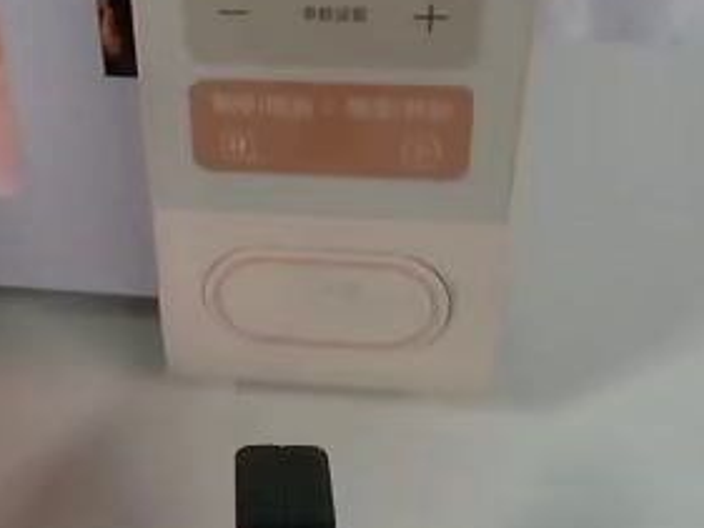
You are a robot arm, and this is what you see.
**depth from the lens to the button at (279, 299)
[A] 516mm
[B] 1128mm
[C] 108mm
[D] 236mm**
D

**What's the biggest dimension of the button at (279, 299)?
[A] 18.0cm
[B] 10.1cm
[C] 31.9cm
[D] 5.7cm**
D

